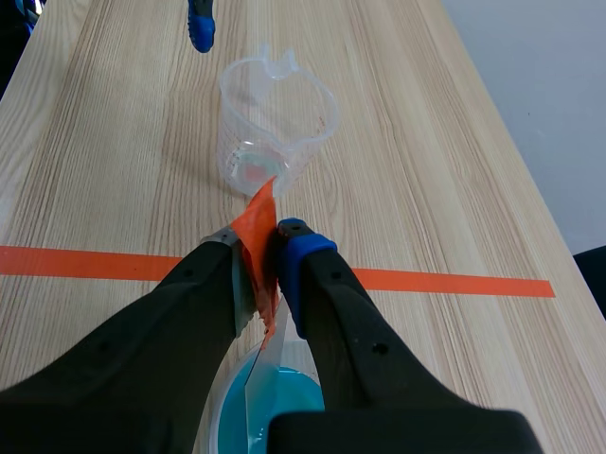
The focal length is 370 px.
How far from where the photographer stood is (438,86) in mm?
542

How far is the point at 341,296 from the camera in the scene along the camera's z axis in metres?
0.081

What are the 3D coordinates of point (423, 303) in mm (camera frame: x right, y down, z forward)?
(104, 71, 333)

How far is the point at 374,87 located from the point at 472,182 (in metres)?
0.175

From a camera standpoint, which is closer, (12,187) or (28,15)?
(12,187)

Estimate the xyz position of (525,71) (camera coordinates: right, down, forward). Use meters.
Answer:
(0.441, -0.313, 0.745)

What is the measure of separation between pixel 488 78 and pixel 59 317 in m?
0.862

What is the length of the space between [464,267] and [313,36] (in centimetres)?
35.6

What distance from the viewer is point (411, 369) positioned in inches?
2.41

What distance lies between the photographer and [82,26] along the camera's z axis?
36.5 cm

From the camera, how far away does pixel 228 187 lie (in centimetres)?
32.4

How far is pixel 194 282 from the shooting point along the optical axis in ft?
0.278

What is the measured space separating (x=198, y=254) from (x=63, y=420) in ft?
0.185

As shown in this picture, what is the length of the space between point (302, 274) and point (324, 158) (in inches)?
11.56

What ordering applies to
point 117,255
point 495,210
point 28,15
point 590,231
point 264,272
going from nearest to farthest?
point 264,272 < point 117,255 < point 495,210 < point 590,231 < point 28,15

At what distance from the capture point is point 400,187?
1.319 feet

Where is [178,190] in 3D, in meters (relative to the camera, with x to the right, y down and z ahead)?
(-0.108, -0.028, 0.306)

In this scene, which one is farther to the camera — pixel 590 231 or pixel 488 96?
pixel 590 231

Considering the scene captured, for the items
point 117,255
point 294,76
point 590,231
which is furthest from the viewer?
point 590,231

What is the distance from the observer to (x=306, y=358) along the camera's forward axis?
0.876 ft

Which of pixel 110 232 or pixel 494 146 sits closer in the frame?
pixel 110 232

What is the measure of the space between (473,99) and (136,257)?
20.44 inches

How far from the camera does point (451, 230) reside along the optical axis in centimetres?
39.5
